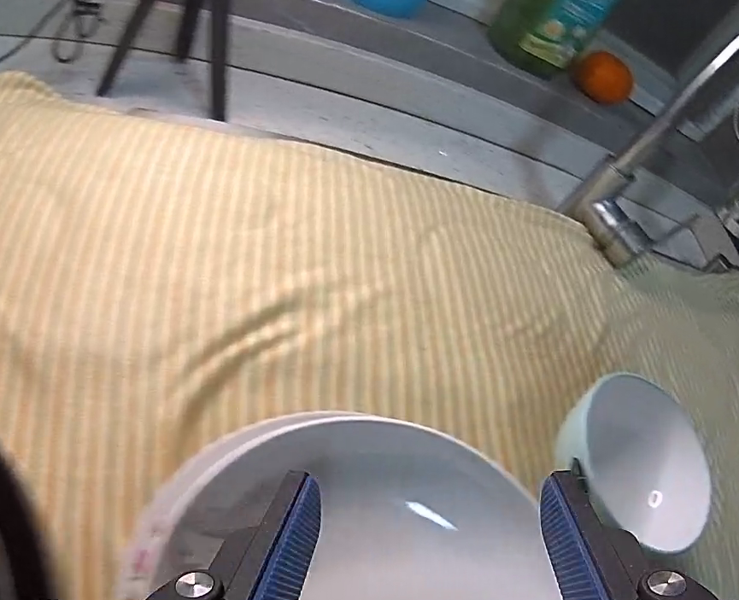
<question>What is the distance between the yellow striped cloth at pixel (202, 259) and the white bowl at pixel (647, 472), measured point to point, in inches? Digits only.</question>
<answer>11.5</answer>
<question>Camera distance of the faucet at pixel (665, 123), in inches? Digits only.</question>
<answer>14.8</answer>
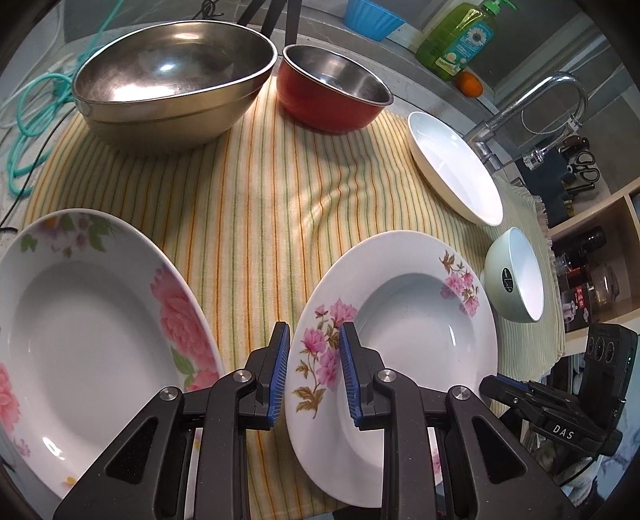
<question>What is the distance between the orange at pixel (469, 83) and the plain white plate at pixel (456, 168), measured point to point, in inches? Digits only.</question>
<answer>12.3</answer>
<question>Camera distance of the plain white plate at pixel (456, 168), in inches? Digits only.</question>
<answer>11.6</answer>
